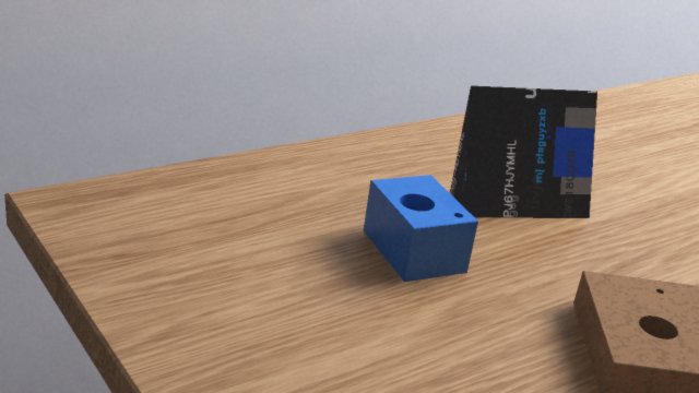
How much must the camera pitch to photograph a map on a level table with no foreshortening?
62°
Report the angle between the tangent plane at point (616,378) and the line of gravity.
0°
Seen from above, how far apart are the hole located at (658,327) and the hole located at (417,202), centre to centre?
17.4 centimetres
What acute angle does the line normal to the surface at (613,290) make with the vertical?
0°
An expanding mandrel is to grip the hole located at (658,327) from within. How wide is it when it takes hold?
2.3 centimetres
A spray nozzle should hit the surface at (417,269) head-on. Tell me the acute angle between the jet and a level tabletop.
0°
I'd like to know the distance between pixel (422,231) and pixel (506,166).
14.0 centimetres
